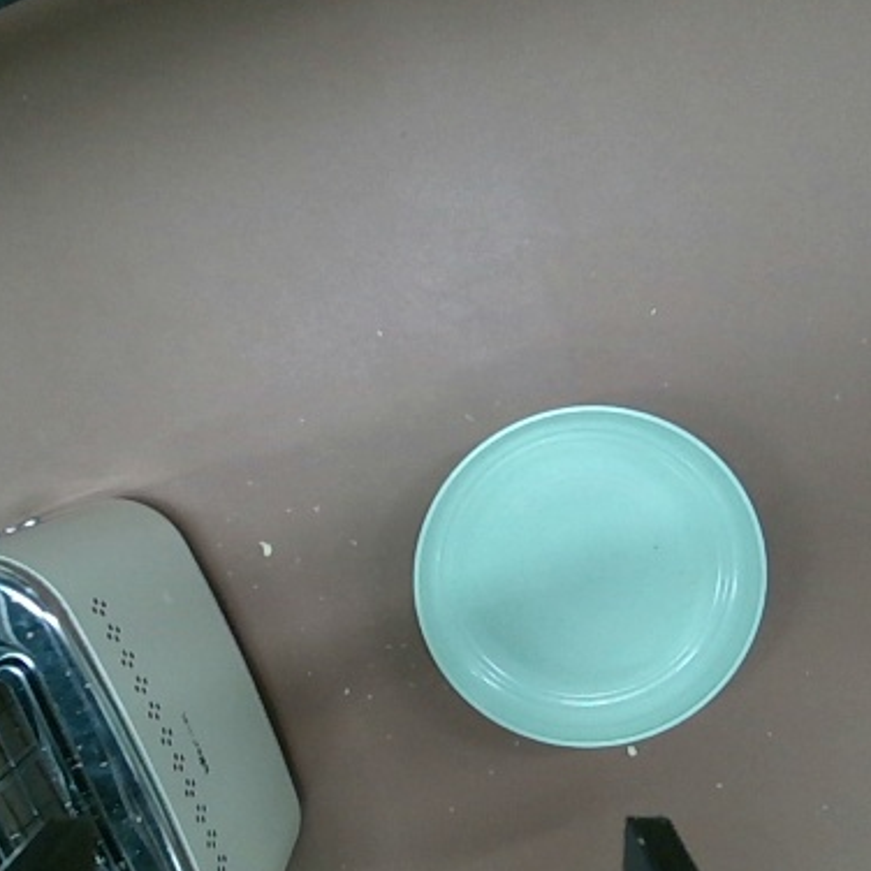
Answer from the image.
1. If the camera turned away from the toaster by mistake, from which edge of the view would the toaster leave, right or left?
Left
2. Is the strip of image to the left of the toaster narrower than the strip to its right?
Yes
